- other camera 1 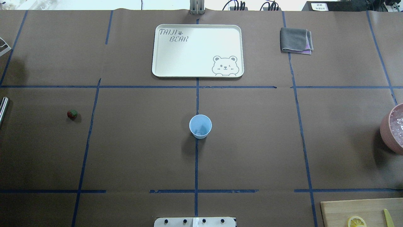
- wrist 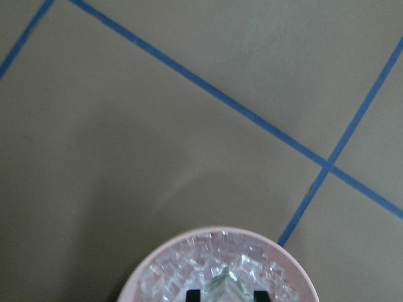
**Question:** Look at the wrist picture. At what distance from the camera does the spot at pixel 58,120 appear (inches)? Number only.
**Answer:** 14.0

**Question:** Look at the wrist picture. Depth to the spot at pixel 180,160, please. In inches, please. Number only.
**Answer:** 14.4

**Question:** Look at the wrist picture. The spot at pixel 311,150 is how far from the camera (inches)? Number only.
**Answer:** 14.8

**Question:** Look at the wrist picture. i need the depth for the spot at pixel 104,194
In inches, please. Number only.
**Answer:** 14.2

